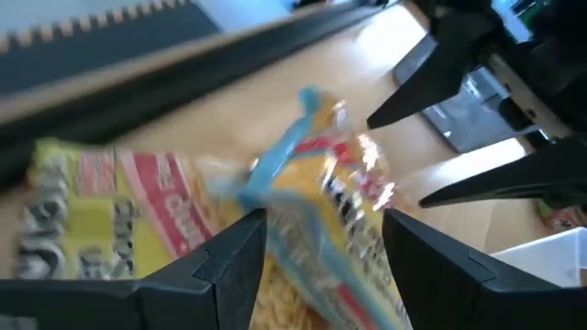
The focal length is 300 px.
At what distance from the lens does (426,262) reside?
0.248 ft

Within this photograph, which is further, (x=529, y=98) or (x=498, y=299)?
(x=529, y=98)

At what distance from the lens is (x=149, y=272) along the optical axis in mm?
99

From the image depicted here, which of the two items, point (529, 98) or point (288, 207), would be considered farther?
point (529, 98)

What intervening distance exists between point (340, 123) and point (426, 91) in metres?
0.08

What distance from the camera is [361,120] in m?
0.25

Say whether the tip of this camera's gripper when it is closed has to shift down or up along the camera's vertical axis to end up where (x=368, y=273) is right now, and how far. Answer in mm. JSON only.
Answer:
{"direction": "down", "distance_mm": 22}

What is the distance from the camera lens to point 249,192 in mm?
120

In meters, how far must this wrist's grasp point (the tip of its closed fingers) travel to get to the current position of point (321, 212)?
0.003

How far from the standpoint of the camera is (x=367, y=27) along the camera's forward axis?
330 millimetres

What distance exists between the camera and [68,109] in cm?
12.0

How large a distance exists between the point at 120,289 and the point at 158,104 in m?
0.13

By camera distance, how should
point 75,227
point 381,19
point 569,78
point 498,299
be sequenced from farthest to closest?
point 381,19, point 569,78, point 75,227, point 498,299

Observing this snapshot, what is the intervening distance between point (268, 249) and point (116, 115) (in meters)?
0.09

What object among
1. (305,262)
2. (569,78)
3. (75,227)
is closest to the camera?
(75,227)

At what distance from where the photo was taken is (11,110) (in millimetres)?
110

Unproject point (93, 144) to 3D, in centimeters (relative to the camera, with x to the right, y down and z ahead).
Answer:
(-8.8, -1.0, 12.8)

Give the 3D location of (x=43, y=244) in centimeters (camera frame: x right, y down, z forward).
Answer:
(-7.6, 2.3, 8.9)

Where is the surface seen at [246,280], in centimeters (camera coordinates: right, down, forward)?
(-1.3, 3.1, 8.0)

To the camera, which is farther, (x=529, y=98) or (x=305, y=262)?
(x=529, y=98)

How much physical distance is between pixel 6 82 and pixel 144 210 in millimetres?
85

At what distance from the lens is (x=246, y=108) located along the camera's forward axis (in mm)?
192

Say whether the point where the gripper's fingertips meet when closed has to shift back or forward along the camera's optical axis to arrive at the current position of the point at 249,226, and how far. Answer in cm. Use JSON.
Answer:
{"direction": "back", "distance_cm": 2.2}

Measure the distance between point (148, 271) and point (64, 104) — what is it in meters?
0.08

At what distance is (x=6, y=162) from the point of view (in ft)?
0.34

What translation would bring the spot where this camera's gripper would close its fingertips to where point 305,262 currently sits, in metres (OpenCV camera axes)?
(-0.006, 0.018, 0.007)

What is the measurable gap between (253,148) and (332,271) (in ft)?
0.31
